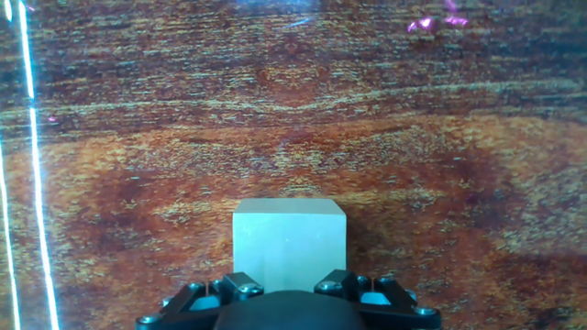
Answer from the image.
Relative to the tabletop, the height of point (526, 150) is 0.0 centimetres.
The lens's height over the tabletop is 26.9 centimetres.
